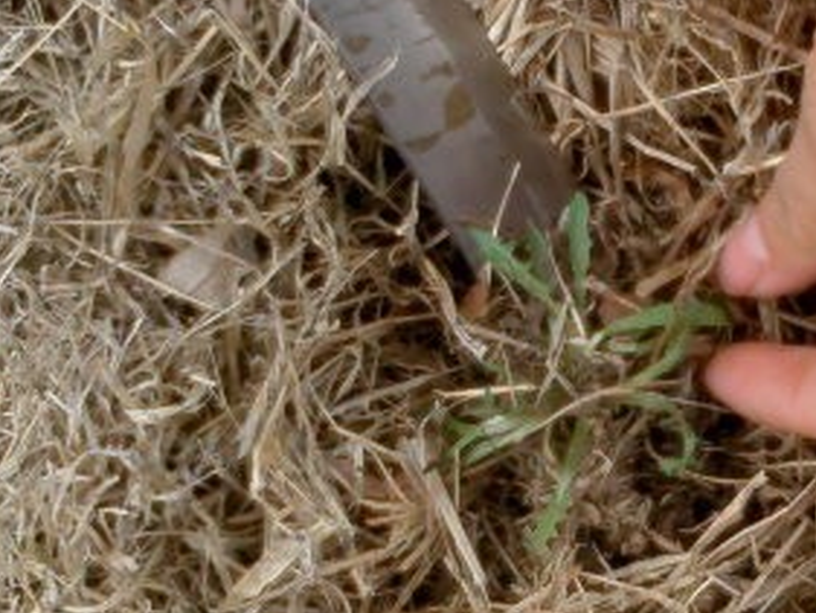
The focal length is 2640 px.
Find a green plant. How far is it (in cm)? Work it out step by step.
Pixel: (576, 370)
Opposite edges: (541, 550), (585, 199)
Size in the image = √((585 − 541)² + (550 − 199)²) = 354 px
Real size ≈ 7.0 cm
Distance = focal length × real size / size in the image = 2640 × 7.0 / 354 = 52.2 cm
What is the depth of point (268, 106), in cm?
52.9
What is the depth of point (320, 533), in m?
0.516
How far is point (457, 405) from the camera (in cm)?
53.5
